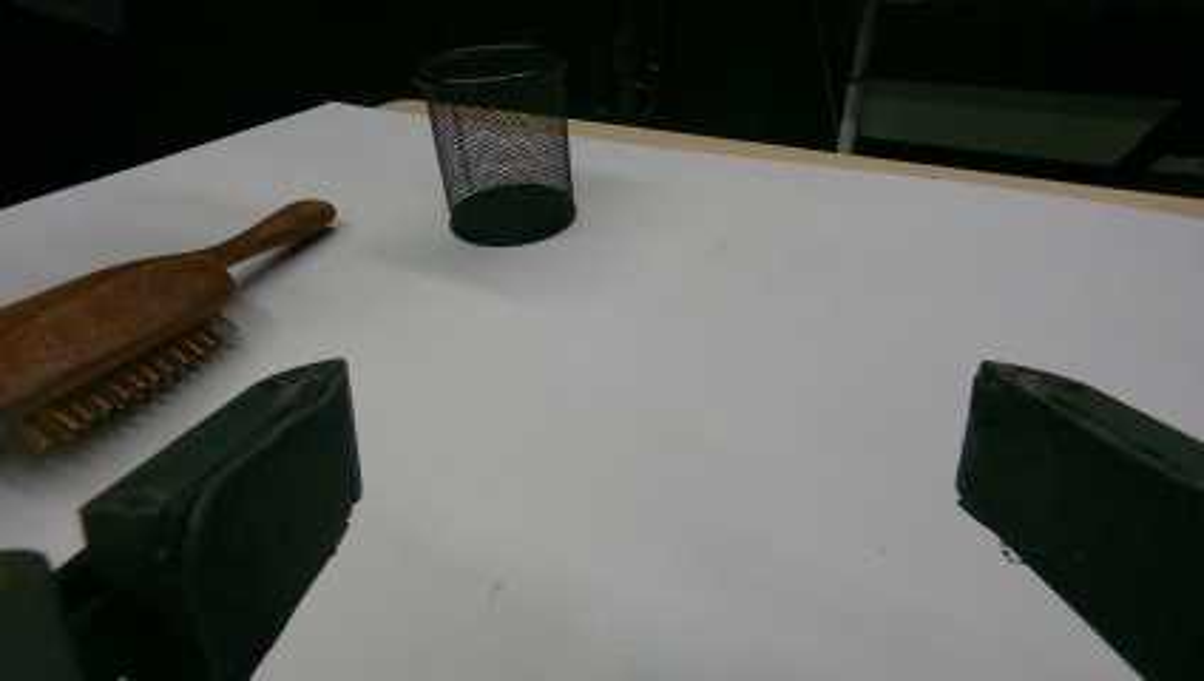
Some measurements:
Tell me how wide the cup is.
1) 35mm
2) 24mm
3) 52mm
4) 76mm
Answer: 4
Identify the one closer to the camera: the cup or the brush.
1) the brush
2) the cup
Answer: 1
